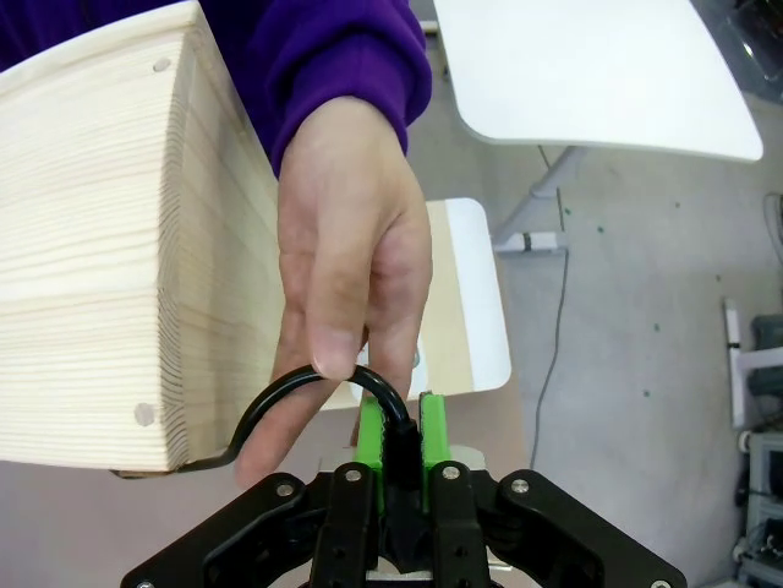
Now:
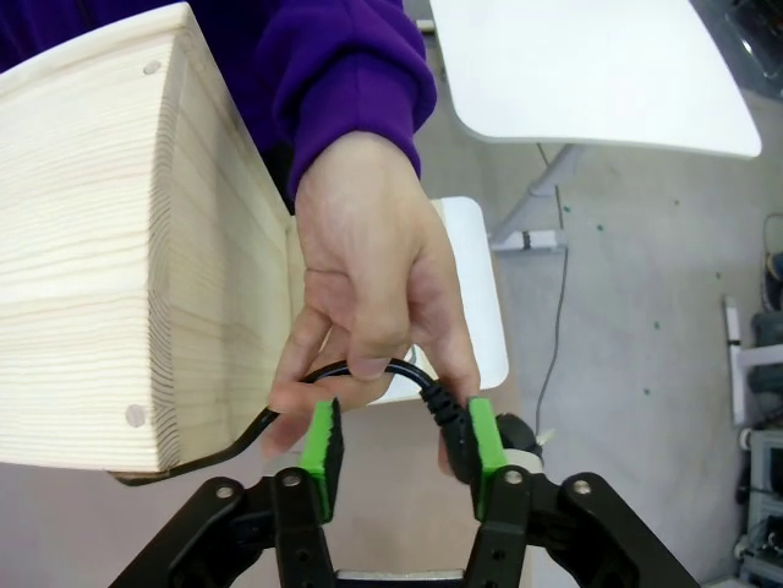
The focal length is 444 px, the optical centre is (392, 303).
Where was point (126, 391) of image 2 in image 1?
[135, 389]
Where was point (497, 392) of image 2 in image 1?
[498, 393]
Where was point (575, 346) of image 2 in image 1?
[575, 347]
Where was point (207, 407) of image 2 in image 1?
[214, 406]
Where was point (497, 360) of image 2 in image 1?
[499, 362]
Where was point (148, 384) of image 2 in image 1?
[158, 382]
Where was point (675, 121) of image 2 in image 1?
[677, 124]
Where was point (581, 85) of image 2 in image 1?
[584, 86]
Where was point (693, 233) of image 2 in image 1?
[693, 235]
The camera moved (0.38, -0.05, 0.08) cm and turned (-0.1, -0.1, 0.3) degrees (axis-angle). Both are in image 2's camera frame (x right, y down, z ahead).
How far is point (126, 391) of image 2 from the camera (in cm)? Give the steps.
Same point in image 1: (135, 389)
Lens distortion: too large to triangulate
Depth: about 13.1 cm
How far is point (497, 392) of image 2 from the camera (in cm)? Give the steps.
Same point in image 1: (498, 393)
Lens distortion: small
Corrected for the turn = (498, 393) rotated by (0.1, 0.1, -0.3) degrees = (499, 392)
Parallax in x = 499 - 497 = 2 px, too small to triangulate
Depth: about 47.6 cm
